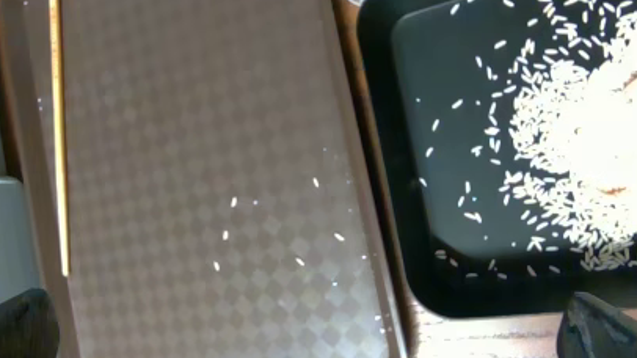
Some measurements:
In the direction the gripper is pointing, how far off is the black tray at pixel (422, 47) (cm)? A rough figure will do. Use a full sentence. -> The axial distance from the jaws to the black tray at pixel (422, 47) is 24 cm.
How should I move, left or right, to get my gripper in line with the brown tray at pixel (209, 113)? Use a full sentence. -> To line up with the brown tray at pixel (209, 113), the gripper must shift left.
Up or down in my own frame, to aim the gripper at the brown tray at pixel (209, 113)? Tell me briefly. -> It's down in the gripper's frame.
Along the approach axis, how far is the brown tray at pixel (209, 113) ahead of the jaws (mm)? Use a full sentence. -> The forward offset of the brown tray at pixel (209, 113) from the gripper's fingertips along the tool axis is 281 mm.
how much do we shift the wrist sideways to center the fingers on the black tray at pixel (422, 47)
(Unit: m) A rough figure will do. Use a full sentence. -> Lining my fingers up with the black tray at pixel (422, 47) takes a sideways move of 0.07 m to the right.
